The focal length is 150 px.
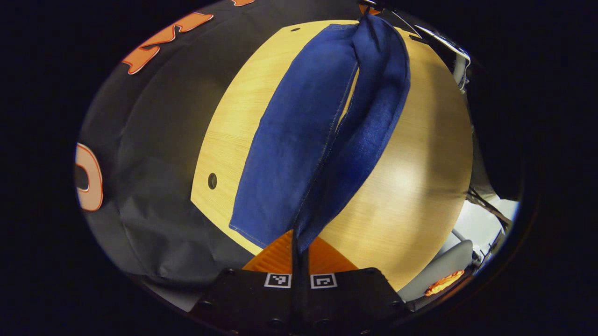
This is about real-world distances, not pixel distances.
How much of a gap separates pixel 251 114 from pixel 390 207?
0.467 m

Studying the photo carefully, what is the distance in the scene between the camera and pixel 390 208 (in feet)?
0.735

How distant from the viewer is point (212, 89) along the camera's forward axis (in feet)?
1.552

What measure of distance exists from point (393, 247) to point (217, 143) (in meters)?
0.628

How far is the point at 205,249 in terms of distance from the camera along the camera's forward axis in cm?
52.5

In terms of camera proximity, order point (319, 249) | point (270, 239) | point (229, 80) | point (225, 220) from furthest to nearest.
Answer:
point (229, 80), point (225, 220), point (270, 239), point (319, 249)

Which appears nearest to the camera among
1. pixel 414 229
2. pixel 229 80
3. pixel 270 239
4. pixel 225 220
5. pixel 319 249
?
pixel 319 249

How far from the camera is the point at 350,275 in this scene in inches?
2.41

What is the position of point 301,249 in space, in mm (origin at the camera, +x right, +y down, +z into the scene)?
(3, 72, 104)

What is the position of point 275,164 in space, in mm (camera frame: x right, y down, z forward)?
(-52, -18, 344)

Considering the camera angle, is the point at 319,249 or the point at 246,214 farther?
the point at 246,214

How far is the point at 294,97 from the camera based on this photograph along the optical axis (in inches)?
13.75

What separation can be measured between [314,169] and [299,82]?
28.3cm

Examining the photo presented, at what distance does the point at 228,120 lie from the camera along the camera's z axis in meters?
0.486

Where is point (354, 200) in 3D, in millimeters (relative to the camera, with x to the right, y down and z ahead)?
(104, 62, 257)

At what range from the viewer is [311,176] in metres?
0.299

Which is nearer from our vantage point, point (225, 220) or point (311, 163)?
point (311, 163)

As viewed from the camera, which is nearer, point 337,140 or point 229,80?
point 337,140

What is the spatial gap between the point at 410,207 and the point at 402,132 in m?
0.161

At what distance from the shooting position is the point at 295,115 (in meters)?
0.339

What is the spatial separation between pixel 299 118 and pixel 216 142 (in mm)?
358

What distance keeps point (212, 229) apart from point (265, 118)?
65.5 cm

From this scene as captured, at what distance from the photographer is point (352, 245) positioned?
0.242 metres
